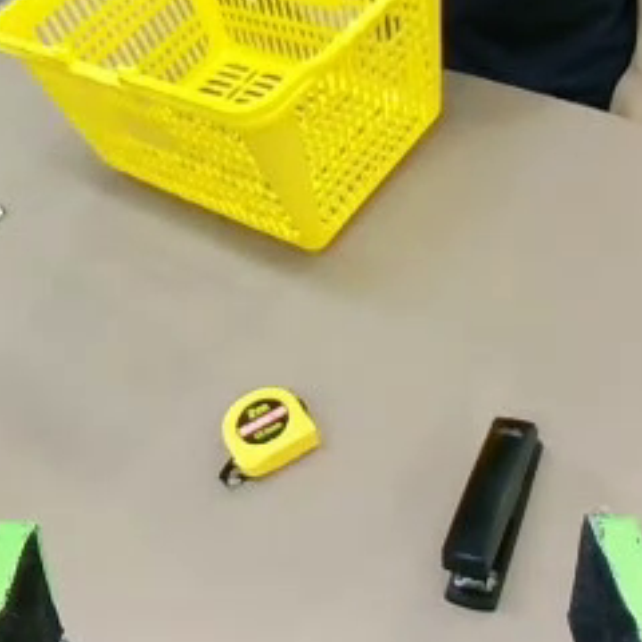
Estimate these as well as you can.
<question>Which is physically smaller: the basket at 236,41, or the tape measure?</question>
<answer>the tape measure</answer>
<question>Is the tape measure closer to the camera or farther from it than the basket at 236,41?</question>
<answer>closer</answer>
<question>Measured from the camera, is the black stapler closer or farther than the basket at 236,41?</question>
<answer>closer</answer>
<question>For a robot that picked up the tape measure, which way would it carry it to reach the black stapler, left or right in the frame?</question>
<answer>right</answer>
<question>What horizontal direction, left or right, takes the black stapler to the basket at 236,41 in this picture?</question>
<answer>left</answer>
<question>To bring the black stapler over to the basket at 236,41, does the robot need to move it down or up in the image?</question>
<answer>up</answer>
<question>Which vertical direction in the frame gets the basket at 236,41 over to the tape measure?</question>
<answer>down</answer>
